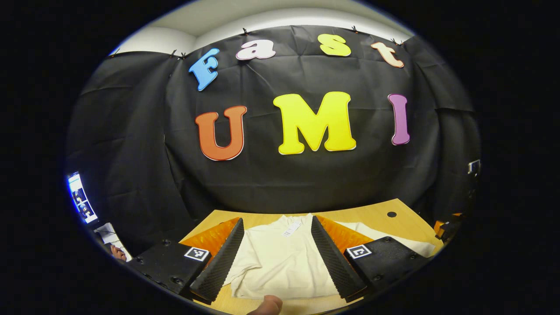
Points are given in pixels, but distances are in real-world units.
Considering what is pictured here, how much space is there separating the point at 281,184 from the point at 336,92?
0.53 meters

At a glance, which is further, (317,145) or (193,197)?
(193,197)

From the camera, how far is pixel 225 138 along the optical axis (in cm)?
64.1

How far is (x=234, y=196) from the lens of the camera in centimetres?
68.1

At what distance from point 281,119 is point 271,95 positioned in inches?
5.51

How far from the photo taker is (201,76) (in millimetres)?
616

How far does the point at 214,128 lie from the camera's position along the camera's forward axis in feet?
2.12

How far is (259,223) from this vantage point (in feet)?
1.92

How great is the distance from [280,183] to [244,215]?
284 millimetres

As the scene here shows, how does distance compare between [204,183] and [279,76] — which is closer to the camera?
[279,76]

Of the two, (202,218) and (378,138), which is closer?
(378,138)

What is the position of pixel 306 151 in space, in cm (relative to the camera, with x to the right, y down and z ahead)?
(11.1, -4.0, 57.2)

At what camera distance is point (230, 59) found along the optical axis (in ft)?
1.89

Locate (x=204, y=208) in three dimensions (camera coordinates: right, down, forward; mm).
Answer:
(-490, 357, 769)

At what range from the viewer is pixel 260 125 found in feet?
1.96

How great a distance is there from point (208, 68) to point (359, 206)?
124.2 centimetres

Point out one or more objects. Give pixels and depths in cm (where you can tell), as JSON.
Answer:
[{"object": "cream long-sleeved garment", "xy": [285, 263], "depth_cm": 32.4}, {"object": "lit screen", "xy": [80, 196]}, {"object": "wooden table", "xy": [376, 212], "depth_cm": 49.7}]

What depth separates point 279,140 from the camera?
58.5cm
